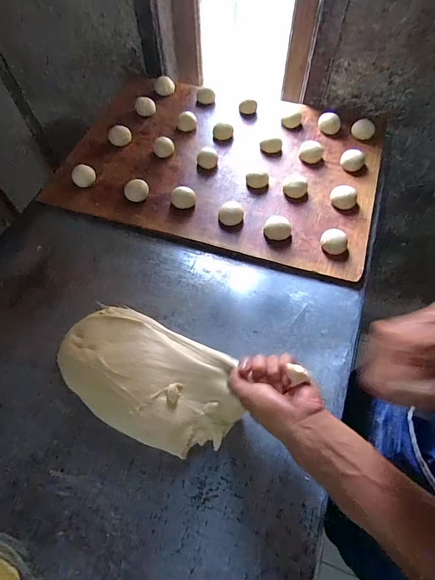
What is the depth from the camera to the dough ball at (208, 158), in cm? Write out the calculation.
Edge pixels: (207, 146), (207, 170)
Physical size across the view ≈ 4.7 cm
Size in the image = 170 − 146 = 24 px
Focal length ≈ 340 px
Distance = focal length × physical size ÷ size in the image = 340 × 4.7 ÷ 24 = 66.6 cm
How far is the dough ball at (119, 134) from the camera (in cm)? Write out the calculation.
Edge pixels: (107, 136), (132, 136)
Physical size across the view ≈ 5.0 cm
Size in the image = 132 − 107 = 25 px
Distance = focal length × physical size ÷ size in the image = 340 × 5.0 ÷ 25 = 68.0 cm
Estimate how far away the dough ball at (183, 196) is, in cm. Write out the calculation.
Edge pixels: (170, 198), (196, 198)
Physical size across the view ≈ 4.6 cm
Size in the image = 196 − 170 = 26 px
Distance = focal length × physical size ÷ size in the image = 340 × 4.6 ÷ 26 = 60.2 cm
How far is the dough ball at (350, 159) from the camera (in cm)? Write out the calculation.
Edge pixels: (339, 161), (364, 161)
Physical size across the view ≈ 4.8 cm
Size in the image = 364 − 339 = 25 px
Distance = focal length × physical size ÷ size in the image = 340 × 4.8 ÷ 25 = 65.3 cm
